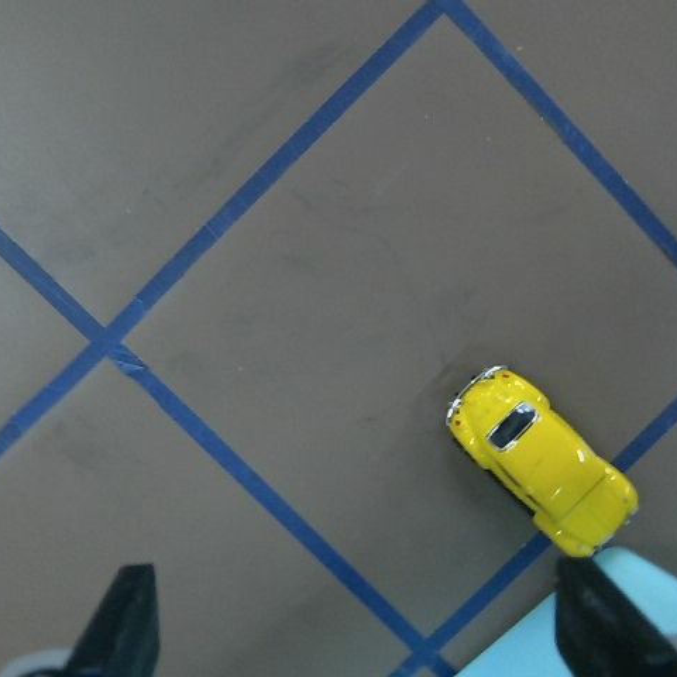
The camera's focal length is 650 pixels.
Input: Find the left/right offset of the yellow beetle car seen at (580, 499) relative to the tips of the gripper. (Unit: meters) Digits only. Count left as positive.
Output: -0.12
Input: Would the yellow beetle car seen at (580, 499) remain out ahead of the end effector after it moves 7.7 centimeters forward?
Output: yep
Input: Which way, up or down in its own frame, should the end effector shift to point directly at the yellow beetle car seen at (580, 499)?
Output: down
